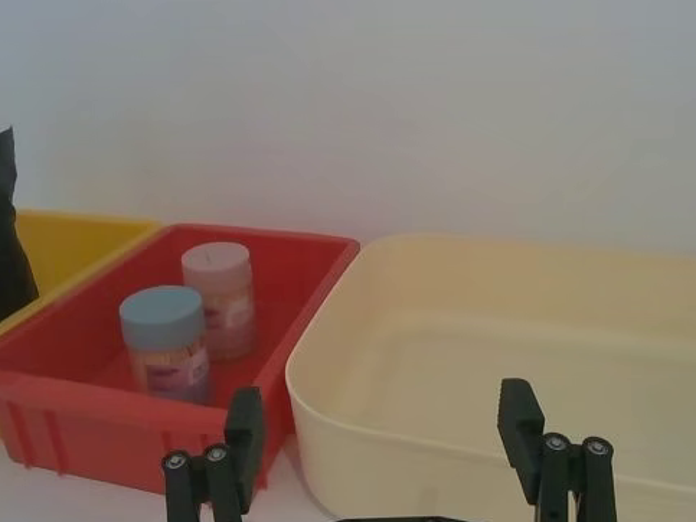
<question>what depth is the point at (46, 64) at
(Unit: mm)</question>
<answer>Around 569 millimetres.</answer>
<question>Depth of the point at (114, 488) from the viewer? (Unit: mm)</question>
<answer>Approximately 325 millimetres.</answer>
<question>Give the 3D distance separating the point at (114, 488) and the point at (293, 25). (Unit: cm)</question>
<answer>About 38.9 centimetres.</answer>
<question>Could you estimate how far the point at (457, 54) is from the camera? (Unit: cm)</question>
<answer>It's about 47.6 centimetres away.</answer>
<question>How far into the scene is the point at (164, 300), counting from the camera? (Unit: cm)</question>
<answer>35.5 centimetres.</answer>
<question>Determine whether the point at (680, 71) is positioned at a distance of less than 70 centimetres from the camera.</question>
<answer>Yes</answer>
